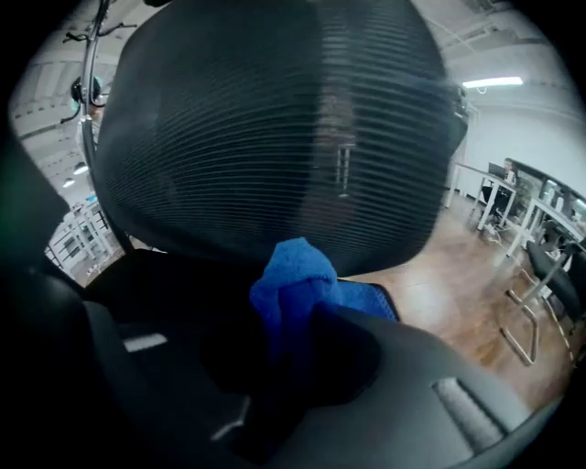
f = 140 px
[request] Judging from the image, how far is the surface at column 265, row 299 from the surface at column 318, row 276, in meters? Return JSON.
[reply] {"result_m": 0.037}
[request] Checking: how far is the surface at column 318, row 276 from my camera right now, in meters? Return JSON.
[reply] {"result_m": 0.086}
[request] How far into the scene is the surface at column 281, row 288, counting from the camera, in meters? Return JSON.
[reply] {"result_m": 0.084}
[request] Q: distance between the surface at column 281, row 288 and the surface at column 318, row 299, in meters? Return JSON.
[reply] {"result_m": 0.025}
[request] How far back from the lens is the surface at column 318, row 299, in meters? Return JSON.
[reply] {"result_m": 0.083}
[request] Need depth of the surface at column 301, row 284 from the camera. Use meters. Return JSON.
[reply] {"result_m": 0.084}
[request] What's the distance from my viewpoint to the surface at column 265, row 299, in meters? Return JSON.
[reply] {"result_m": 0.083}
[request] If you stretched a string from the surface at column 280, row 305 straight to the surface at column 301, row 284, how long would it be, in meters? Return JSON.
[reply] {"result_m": 0.020}
